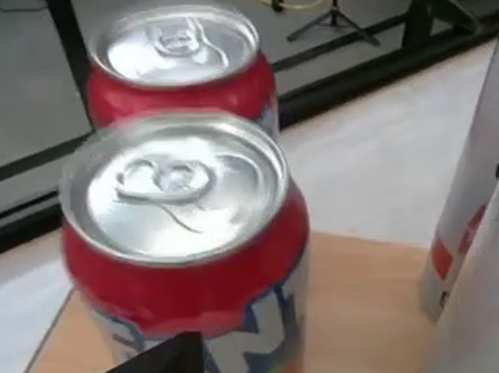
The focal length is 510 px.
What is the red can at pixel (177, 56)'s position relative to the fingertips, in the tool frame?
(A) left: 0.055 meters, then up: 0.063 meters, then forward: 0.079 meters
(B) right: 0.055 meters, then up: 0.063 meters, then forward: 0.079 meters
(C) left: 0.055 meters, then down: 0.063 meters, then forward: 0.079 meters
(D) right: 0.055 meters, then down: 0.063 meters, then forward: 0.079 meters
(A) left: 0.055 meters, then up: 0.063 meters, then forward: 0.079 meters
